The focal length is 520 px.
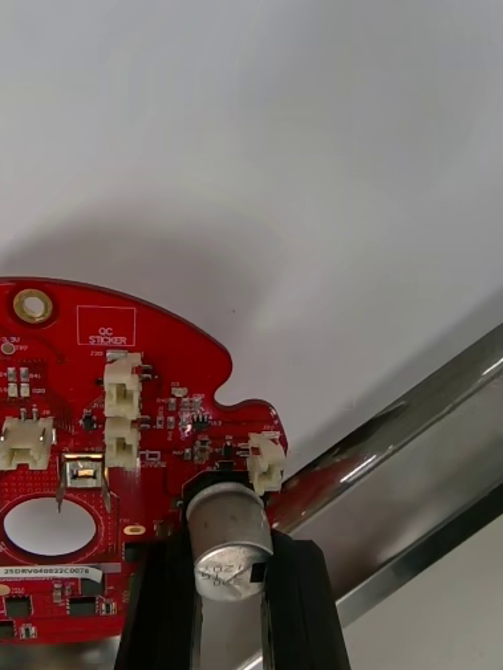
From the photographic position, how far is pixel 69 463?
109mm

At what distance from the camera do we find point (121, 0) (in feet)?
0.32

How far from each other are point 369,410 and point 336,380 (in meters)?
0.02

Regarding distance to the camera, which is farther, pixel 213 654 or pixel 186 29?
pixel 213 654

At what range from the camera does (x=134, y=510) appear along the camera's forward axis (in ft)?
0.38

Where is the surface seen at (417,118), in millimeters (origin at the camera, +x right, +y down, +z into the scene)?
(39, -51, 121)

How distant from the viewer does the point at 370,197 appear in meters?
0.13

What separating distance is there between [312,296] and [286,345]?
15mm

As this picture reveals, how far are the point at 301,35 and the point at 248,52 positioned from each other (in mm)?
12

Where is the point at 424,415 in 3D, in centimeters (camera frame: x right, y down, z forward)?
(4.8, 2.2, 14.8)

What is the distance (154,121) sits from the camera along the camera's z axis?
10.8 cm

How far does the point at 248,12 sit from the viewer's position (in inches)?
4.08

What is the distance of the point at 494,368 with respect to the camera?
0.476 feet

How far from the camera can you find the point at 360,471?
14.9 cm

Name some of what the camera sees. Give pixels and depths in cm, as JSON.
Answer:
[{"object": "metal tray", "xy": [461, 403], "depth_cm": 14.4}, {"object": "round red circuit board", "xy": [48, 457], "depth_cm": 10.3}]

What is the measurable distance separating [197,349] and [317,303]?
0.04 m

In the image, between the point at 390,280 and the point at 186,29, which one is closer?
the point at 186,29

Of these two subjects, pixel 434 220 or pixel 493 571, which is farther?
pixel 493 571
